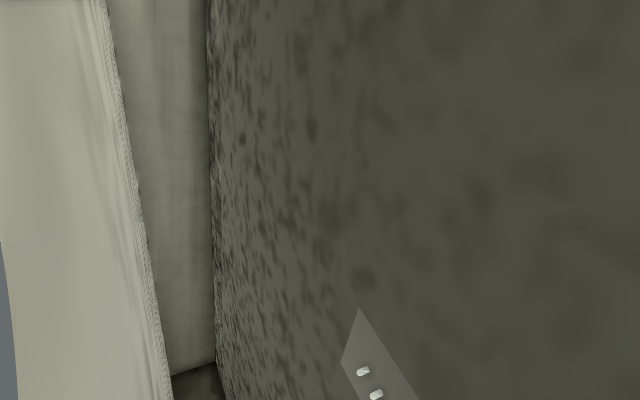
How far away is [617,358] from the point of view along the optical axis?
0.122 meters

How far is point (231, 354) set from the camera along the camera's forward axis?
0.868 metres

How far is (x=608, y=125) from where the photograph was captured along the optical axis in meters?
0.115

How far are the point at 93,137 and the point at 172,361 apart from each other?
1.206m

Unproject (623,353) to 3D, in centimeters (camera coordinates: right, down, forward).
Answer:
(10.1, 5.1, 12.0)

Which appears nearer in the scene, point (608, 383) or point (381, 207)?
point (608, 383)

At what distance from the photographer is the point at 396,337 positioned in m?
0.237

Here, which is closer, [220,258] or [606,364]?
[606,364]

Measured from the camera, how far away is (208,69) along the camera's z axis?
2.059 ft

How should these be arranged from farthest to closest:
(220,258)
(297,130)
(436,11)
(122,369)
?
(220,258) → (297,130) → (436,11) → (122,369)

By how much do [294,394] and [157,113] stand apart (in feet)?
1.681

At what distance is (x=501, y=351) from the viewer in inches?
6.46

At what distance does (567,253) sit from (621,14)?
0.078 m

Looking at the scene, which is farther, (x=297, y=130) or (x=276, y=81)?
(x=276, y=81)

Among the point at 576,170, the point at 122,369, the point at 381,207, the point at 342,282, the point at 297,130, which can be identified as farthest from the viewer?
the point at 297,130

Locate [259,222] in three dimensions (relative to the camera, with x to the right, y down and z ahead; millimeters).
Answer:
(-81, 30, 485)

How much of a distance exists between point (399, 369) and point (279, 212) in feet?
0.714

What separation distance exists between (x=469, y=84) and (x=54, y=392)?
0.172 metres

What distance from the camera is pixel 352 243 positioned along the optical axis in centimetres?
27.1

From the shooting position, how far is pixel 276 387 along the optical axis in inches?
21.01

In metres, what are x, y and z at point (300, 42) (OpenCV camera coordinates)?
(-0.016, -0.130, 0.298)

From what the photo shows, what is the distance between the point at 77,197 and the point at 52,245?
0.013 meters

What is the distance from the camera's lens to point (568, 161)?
12.7 centimetres
